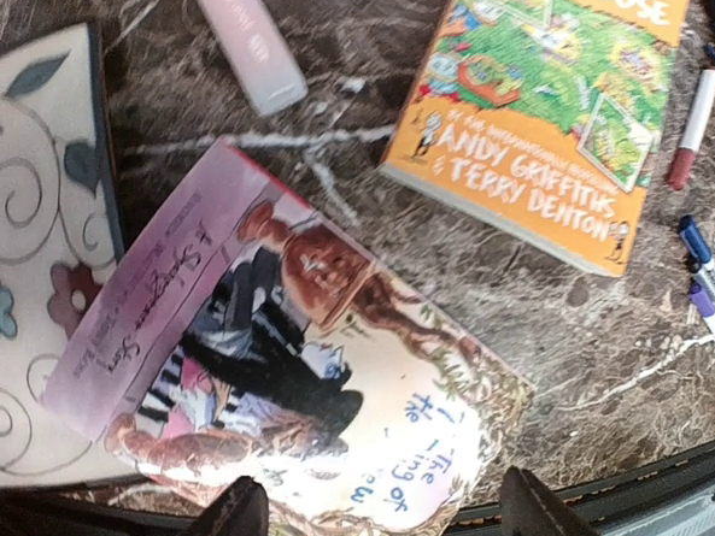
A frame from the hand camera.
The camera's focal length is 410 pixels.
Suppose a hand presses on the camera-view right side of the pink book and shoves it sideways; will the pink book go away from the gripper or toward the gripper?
away from the gripper
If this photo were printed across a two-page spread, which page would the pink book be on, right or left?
left
